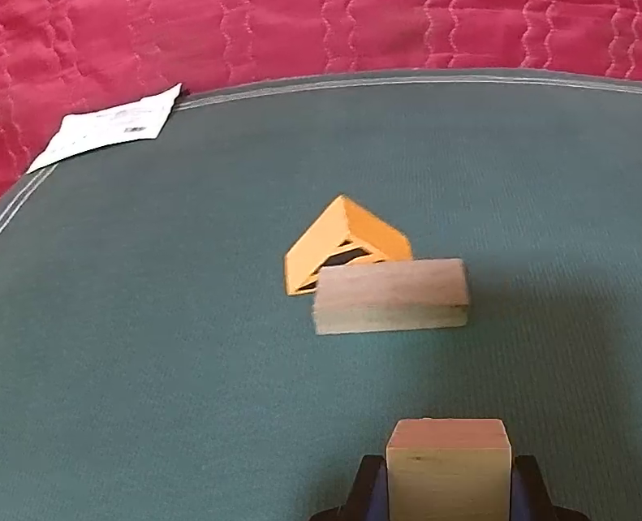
Q1. What's the z-distance of the wooden cube near column 449, row 484 from the camera? Roughly is fine.
A1. Roughly 105 millimeters

Q2. Determine whether the surface at column 555, row 194 is located at a distance greater than 110 millimeters from the camera.
A2. Yes

Q3. Need depth of the surface at column 152, row 254 from the camera. Roughly is fine.
A3. Roughly 266 millimeters

Q4. Determine the distance from the wooden cube near column 449, row 484 to the surface at column 555, row 194. Roughly is fine.
A4. Roughly 205 millimeters

